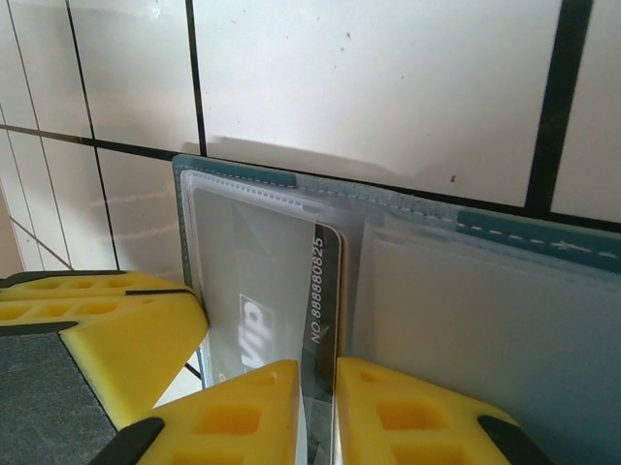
I need to know which of the spot at pixel [208, 169] and the spot at pixel [170, 215] is farther from the camera.
spot at pixel [170, 215]
Not the pixel distance, the real one: how far is the spot at pixel [532, 326] from the spot at pixel [171, 205] (mm)? Number only.
131
Please report the distance between the lens and the spot at pixel [532, 326]. In mm, please. Number only.
61
The spot at pixel [171, 205] is further than the spot at pixel [354, 134] by how much (mm)? Number only.
68
